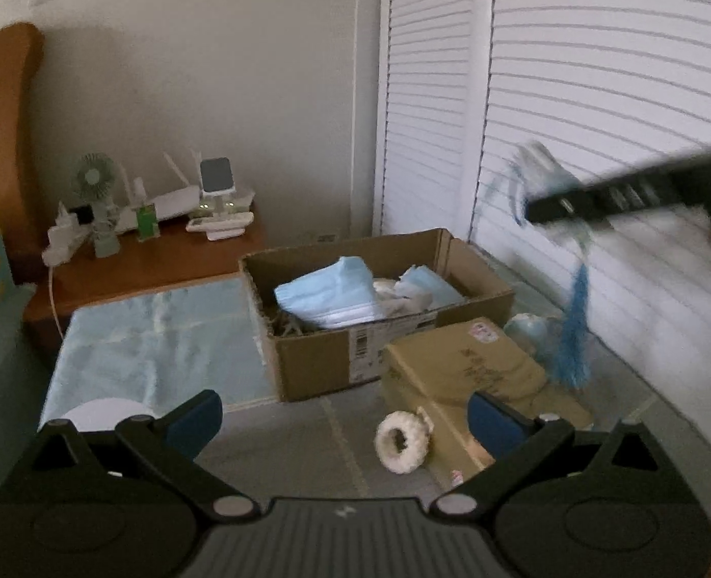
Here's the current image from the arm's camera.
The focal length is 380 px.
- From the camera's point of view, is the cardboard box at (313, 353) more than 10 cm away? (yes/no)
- yes
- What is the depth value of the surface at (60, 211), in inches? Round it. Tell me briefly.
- In camera coordinates, the surface at (60, 211) has a depth of 24 in.
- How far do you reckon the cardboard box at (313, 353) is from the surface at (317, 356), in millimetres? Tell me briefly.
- The Euclidean distance from the cardboard box at (313, 353) to the surface at (317, 356) measures 4 mm.
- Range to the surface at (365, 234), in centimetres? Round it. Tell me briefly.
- The range from the camera to the surface at (365, 234) is 109 cm.
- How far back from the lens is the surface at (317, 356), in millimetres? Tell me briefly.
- In camera coordinates, the surface at (317, 356) has a depth of 272 mm.
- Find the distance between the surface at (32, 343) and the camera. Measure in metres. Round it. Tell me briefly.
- Along the camera's viewing axis, the surface at (32, 343) is 0.49 m out.
